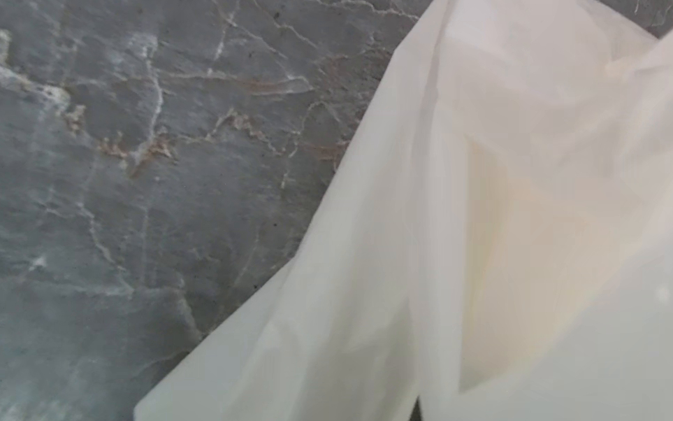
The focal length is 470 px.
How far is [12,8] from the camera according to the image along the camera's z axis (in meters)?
0.11

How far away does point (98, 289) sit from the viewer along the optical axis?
12.0 cm

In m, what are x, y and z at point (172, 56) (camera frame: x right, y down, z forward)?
(-0.036, -0.034, 0.119)

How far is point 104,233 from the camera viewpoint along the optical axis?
119 mm

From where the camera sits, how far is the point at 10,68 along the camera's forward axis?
0.11 metres

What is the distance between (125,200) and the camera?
12.0cm

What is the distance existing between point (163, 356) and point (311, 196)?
0.04m

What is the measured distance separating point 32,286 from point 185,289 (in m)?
0.03

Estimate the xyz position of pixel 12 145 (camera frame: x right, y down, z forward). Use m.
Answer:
(-0.062, -0.014, 0.115)

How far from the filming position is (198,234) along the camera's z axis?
123 mm

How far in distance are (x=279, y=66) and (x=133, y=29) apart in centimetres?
3.1

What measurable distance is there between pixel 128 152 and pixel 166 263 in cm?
2.4

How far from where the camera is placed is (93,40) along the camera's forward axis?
11.5 centimetres

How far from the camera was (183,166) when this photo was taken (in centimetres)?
12.1

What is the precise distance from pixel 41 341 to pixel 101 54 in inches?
2.22

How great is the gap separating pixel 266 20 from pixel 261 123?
0.080ft

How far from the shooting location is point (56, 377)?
120 millimetres

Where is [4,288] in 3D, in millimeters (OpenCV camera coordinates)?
(-62, 13, 117)
